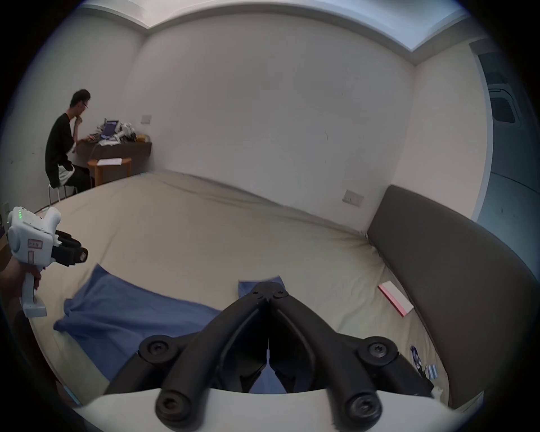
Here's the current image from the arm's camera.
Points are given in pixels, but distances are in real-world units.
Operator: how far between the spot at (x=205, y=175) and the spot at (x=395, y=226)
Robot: 1557 millimeters
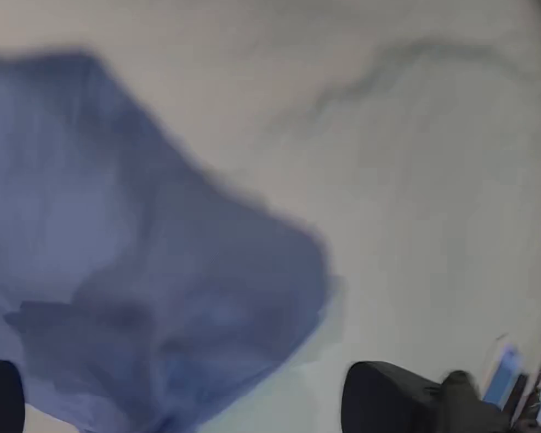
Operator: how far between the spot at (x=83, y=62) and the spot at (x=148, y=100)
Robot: 47 millimeters
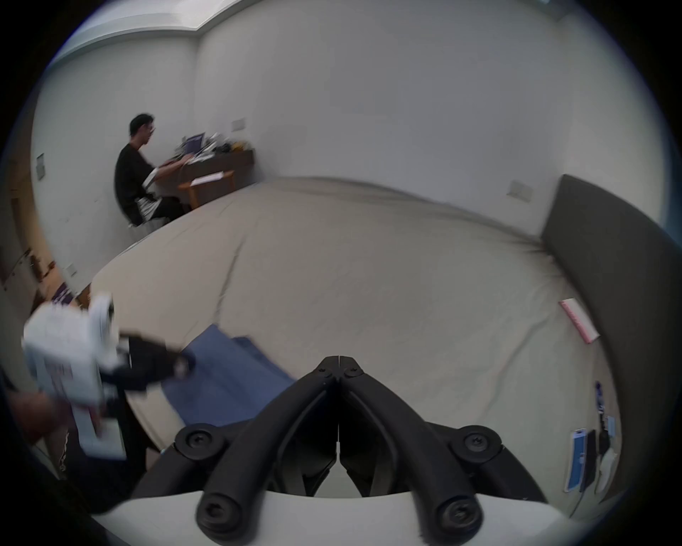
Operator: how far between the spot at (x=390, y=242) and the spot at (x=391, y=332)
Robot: 366 millimeters
